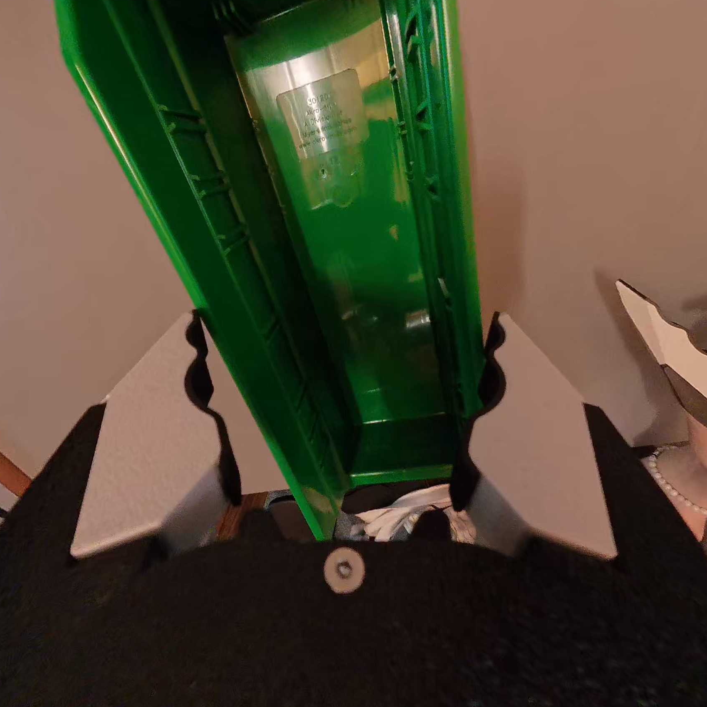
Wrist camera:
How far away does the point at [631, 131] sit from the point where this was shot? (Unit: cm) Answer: approximately 24.5 centimetres
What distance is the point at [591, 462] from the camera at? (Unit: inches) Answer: approximately 2.9 inches
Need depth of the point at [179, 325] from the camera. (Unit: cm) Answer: approximately 11.2 centimetres
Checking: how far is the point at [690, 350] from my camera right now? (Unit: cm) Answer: approximately 22.8 centimetres
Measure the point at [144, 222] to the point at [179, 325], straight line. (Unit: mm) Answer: approximately 269 millimetres
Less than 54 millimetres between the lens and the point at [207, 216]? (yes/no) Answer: no
